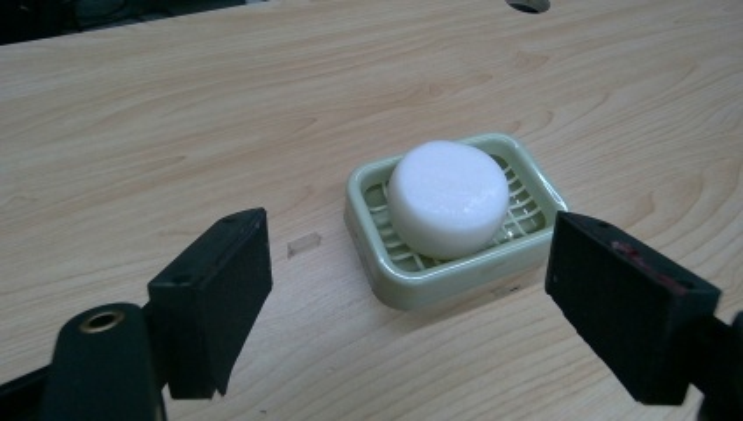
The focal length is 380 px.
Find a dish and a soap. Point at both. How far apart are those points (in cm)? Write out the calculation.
Dish: at (412, 285), depth: about 19.4 cm
Soap: at (449, 199), depth: about 19.7 cm
Gap in the image plane: about 4.8 cm
Depth gap = 19.7 - 19.4 = 0.3 cm
Straight-line distance = sqrt(gap in the image plane^2 + depth gap^2) = sqrt(4.8^2 + 0.3^2) = 4.8 cm
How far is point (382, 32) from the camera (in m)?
0.359
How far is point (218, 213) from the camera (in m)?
0.244
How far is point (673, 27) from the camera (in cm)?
39.8
